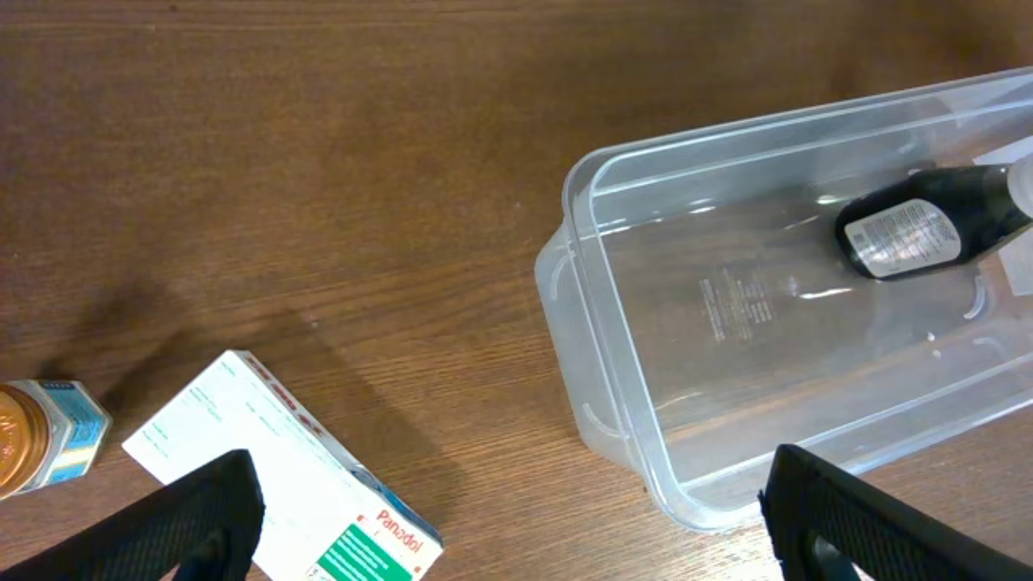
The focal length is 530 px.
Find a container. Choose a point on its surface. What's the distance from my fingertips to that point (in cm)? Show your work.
Where the fingertips would meet: pixel (513, 477), depth ≈ 9.5 cm
Container: pixel (55, 425), depth ≈ 18.3 cm
Ahead = object depth − fingertip depth = 18.3 − 9.5 = 8.8 cm
Right of the fingertips ≈ -16.3 cm
Down from the fingertips ≈ 1.3 cm
Total distance = √(ahead² + right² + down²) = √(8.8² + (-16.3)² + 1.3²) = 18.6 cm
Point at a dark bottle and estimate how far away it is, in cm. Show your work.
Position in the image: (924, 225)
Edge pixels: (927, 171), (951, 265)
Size in the image = √((951 − 927)² + (265 − 171)²) = 97 px
Physical size ≈ 4.8 cm
Distance = focal length × physical size / size in the image = 530 × 4.8 / 97 = 26.2 cm
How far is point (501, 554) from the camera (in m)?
0.24
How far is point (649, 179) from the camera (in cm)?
22.0
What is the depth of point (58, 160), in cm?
23.4
